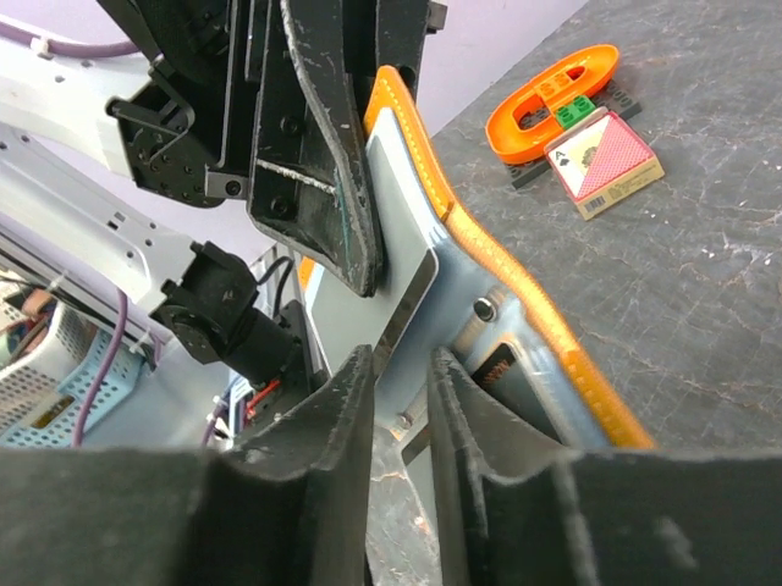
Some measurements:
Is the grey card positioned on the right or on the left of the card box near (600,165), as seen in the image?
Answer:
left
moving the gripper 40cm forward: do the fingertips end up past the card box near (600,165)?
Answer:
yes
Toward the grey card: does the card box near (600,165) go closer to the camera or farther from the camera?
Answer:
closer
